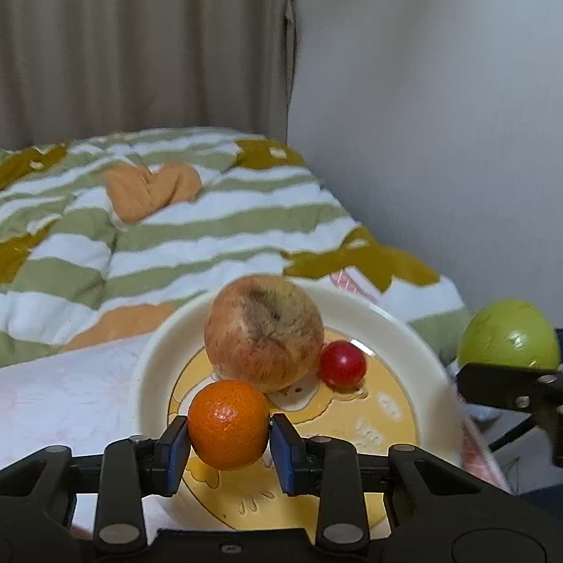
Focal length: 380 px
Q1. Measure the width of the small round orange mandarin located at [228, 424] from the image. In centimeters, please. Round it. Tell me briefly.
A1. About 3 centimetres.

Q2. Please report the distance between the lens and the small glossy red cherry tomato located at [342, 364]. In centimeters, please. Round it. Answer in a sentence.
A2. I'd estimate 24 centimetres.

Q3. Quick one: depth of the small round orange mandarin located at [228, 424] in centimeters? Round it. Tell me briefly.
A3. About 13 centimetres.

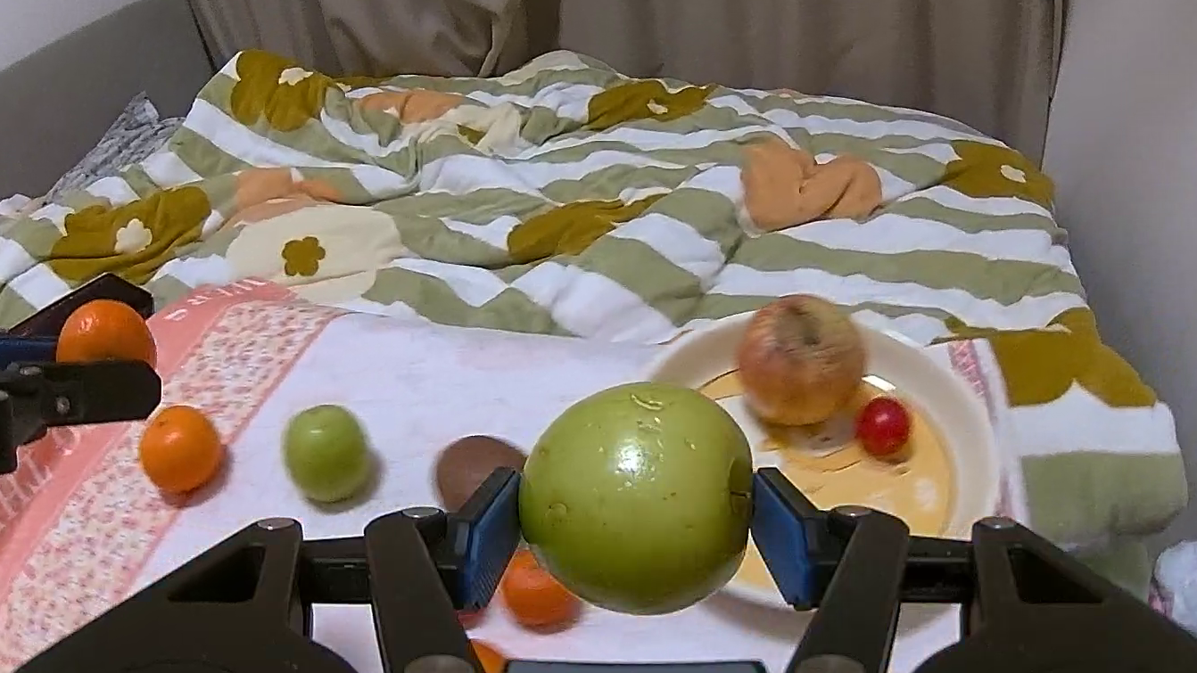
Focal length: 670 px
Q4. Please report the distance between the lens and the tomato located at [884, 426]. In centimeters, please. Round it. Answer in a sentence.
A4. I'd estimate 33 centimetres.

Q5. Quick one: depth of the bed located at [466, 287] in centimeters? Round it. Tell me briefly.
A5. About 81 centimetres.

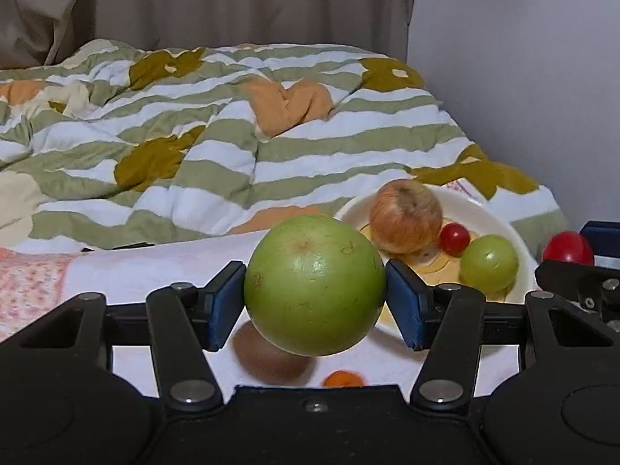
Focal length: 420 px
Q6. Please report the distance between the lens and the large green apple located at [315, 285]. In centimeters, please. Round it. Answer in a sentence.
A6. I'd estimate 13 centimetres.

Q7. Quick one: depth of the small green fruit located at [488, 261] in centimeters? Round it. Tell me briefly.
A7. About 35 centimetres.

